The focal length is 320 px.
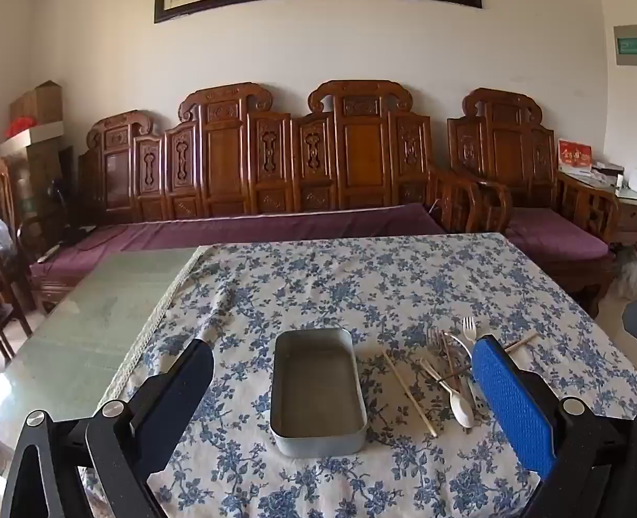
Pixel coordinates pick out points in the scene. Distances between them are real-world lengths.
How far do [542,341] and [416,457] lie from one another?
355 mm

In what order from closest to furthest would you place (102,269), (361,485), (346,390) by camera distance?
(361,485) < (346,390) < (102,269)

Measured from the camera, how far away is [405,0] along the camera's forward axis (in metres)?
1.22

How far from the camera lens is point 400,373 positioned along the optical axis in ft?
1.61

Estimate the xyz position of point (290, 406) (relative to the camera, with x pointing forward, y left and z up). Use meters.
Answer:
(0.444, 0.045, -0.220)

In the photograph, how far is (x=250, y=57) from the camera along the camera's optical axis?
4.585 feet

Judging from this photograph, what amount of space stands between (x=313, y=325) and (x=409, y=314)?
19.6 centimetres

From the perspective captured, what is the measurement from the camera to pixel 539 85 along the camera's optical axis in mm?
1336

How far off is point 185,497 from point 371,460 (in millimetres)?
250

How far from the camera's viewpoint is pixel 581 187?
47.74 inches

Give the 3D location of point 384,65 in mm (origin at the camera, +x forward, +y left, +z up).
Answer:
(1396, -324, 989)

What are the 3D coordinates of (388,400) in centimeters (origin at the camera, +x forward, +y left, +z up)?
(44.3, -10.3, -21.4)

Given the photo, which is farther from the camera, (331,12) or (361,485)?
(331,12)

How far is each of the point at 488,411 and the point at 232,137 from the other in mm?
1578

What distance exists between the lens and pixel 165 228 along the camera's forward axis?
4.889 ft

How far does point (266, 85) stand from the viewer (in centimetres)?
146.4

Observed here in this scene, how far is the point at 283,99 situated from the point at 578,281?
5.461ft

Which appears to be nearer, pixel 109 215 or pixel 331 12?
pixel 331 12

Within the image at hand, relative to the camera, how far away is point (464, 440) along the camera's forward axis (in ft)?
1.17

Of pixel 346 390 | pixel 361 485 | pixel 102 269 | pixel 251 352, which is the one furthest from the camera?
pixel 102 269

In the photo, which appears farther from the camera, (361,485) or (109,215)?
(109,215)

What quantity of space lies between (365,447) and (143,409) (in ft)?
1.25

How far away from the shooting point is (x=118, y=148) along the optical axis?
1548 millimetres
